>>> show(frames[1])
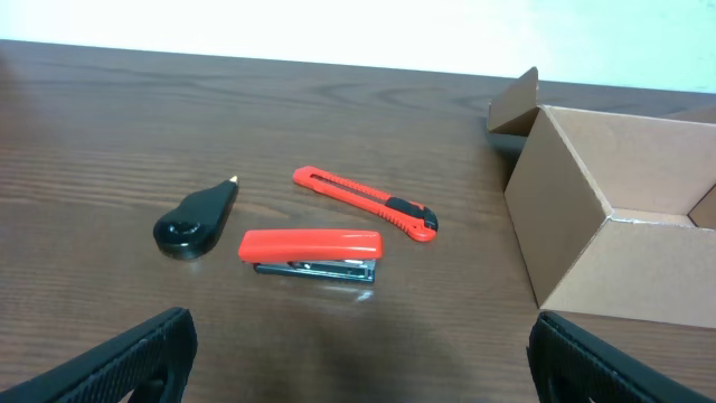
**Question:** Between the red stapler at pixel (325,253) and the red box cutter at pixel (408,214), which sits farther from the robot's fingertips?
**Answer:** The red box cutter

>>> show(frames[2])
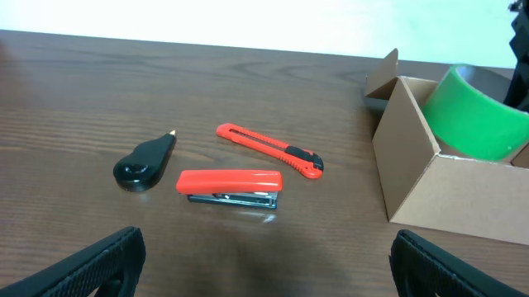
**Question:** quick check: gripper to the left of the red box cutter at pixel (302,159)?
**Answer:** Yes

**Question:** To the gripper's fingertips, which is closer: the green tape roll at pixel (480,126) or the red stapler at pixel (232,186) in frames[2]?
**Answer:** The red stapler

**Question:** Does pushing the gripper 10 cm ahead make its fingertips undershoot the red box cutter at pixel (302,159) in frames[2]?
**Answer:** Yes

